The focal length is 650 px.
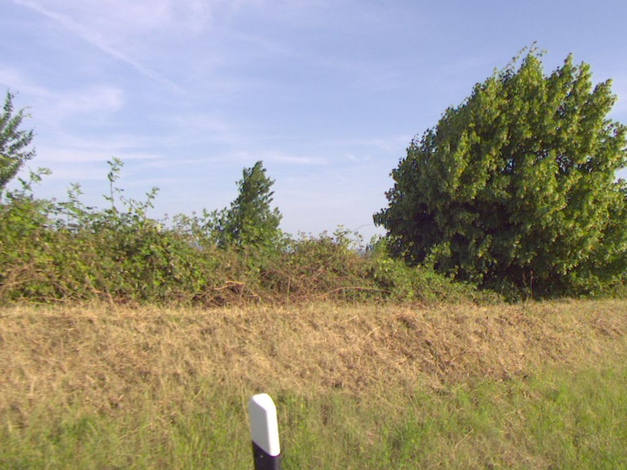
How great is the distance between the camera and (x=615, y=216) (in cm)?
1313

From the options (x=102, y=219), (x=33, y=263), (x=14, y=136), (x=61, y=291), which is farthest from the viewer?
(x=14, y=136)

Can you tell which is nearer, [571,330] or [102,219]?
[102,219]

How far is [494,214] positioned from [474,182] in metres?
1.20

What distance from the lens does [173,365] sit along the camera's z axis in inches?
166

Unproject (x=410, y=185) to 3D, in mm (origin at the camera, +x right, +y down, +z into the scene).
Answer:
(2167, -1045, 14664)

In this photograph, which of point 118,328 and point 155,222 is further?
point 155,222

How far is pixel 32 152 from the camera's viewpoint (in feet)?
84.3

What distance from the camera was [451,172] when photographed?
41.1 ft

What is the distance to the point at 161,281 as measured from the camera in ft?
23.7

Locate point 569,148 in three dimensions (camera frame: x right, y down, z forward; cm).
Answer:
(508, -163, 1301)

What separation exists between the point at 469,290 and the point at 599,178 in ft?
11.5

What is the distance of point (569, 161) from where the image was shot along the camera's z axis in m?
13.2

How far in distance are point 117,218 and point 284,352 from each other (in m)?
3.76

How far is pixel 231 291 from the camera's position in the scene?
785 cm

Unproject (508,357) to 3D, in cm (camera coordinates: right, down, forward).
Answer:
(194, 117, 635)

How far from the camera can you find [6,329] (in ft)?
12.7

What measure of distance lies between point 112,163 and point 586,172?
9.50m

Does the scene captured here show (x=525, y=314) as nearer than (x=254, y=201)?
Yes

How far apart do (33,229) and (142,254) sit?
1.21 metres

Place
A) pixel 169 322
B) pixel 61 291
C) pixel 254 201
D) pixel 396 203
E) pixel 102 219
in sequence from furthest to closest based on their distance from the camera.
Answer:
pixel 254 201 → pixel 396 203 → pixel 102 219 → pixel 61 291 → pixel 169 322

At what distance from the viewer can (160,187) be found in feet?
26.4

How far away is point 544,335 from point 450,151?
6239 mm
